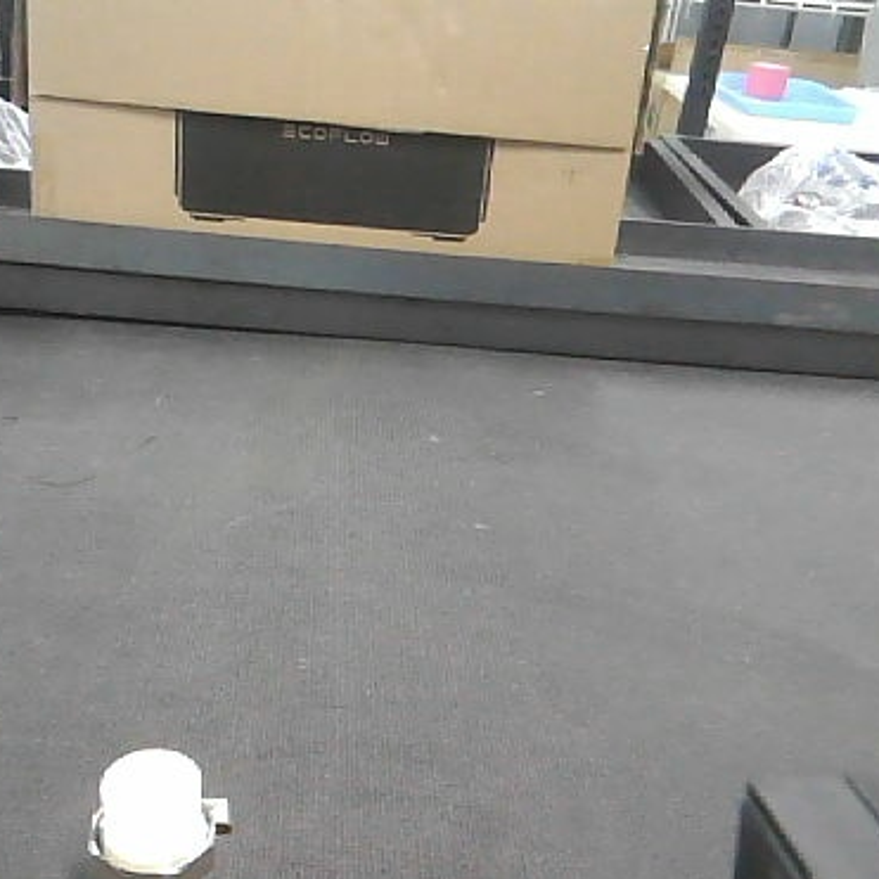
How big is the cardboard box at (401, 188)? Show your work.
Real span ~ 45.2 cm
Endpoints: (37, 158), (622, 207)
Span in pixels = sqrt((622 - 37)**2 + (207 - 158)**2) = 587 px
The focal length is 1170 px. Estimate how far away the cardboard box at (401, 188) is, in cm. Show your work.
Distance = focal length * real span / span in pixels = 1170 * 45.2 / 587 = 90.1 cm
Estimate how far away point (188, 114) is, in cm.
87.4
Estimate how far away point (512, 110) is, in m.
0.87
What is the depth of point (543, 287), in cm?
91.2
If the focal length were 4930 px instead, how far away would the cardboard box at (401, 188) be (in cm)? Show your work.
Distance = focal length * real span / span in pixels = 4930 * 45.2 / 587 = 379.6 cm
